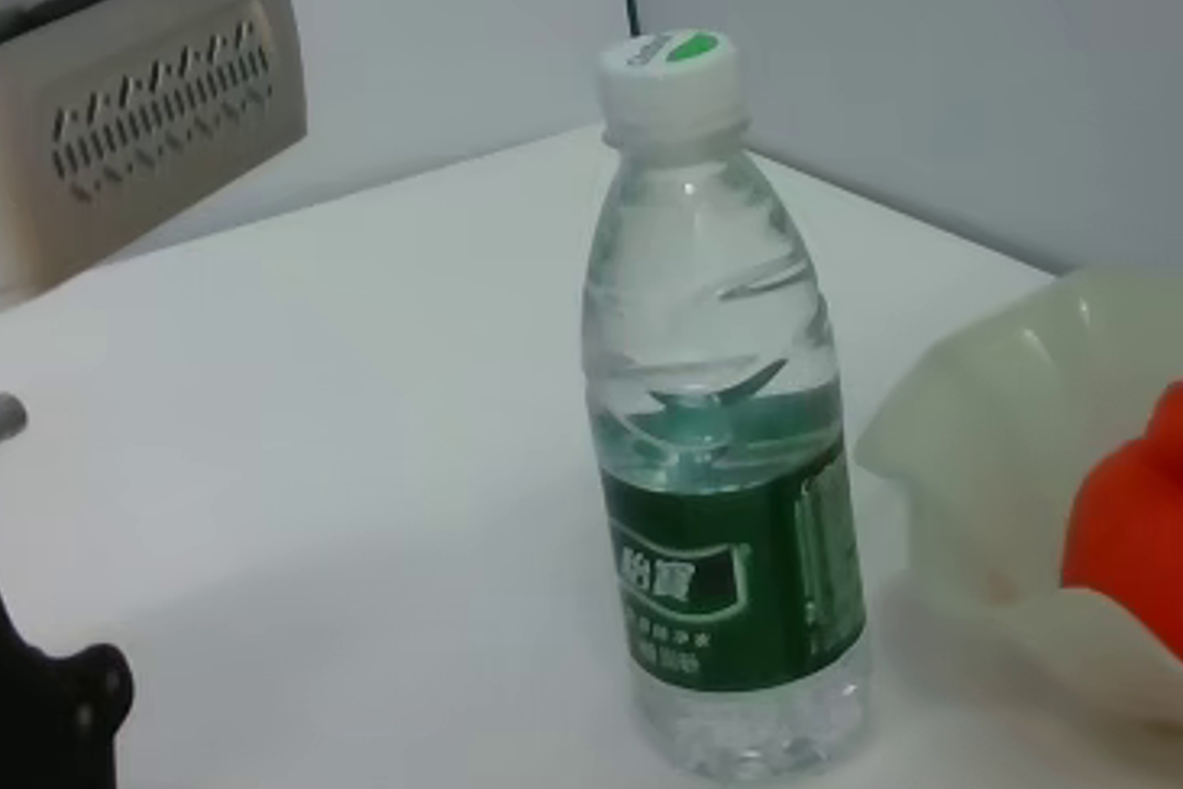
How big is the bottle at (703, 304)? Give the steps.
Physical size ≈ 18.2 cm
Edges: (675, 34), (754, 780)
Size in the image = √((754 − 675)² + (780 − 34)²) = 750 px
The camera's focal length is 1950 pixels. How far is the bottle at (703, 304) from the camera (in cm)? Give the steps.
Depth = focal length × physical size / size in the image = 1950 × 18.2 / 750 = 47.3 cm
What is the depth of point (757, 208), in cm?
44.1
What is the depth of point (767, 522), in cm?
44.7
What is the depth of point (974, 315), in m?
0.719
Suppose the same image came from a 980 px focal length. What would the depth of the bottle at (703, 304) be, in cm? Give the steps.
Depth = focal length × physical size / size in the image = 980 × 18.2 / 750 = 23.8 cm
